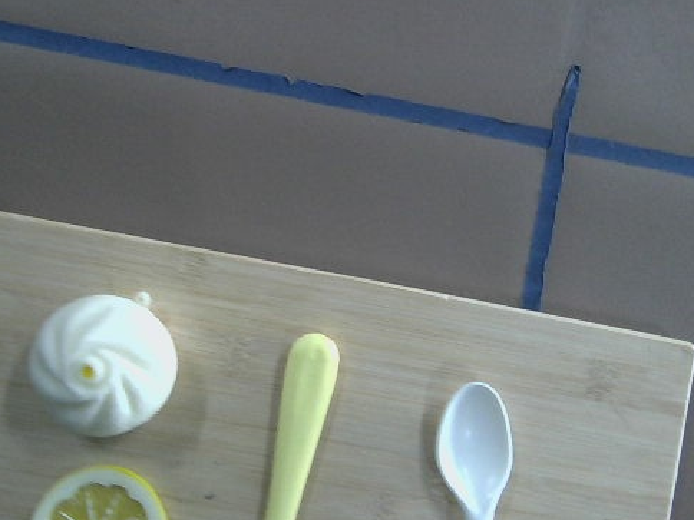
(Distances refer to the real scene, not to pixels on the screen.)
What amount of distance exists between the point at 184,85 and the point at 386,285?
0.137 m

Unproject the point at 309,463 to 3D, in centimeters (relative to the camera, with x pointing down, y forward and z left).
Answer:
(9.1, 29.5, 1.7)

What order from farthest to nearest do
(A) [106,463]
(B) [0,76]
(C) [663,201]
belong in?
(C) [663,201] > (B) [0,76] > (A) [106,463]

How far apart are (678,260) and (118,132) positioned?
0.280 m

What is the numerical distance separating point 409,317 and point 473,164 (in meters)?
0.084

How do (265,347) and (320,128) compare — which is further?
(320,128)

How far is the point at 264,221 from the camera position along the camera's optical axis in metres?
0.317

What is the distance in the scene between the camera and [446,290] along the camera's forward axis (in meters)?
0.324

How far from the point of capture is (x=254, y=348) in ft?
0.975

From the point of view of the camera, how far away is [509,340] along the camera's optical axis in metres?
0.311

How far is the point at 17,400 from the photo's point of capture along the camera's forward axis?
284 mm

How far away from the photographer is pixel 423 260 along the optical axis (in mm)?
324

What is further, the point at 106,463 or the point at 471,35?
the point at 471,35

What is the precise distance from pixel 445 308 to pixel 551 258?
2.49 inches

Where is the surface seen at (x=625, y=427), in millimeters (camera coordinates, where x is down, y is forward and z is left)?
(77, 314, -128)

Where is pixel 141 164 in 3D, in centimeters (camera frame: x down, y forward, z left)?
(-4.6, 31.3, 9.8)

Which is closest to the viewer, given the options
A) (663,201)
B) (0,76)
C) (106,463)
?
(106,463)

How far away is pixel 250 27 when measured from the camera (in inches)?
12.75

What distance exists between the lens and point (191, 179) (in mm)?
315

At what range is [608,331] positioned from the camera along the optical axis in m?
0.316

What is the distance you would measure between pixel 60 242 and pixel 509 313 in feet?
0.676

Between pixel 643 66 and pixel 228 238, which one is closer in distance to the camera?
pixel 228 238

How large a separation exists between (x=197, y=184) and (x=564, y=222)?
17.9 cm
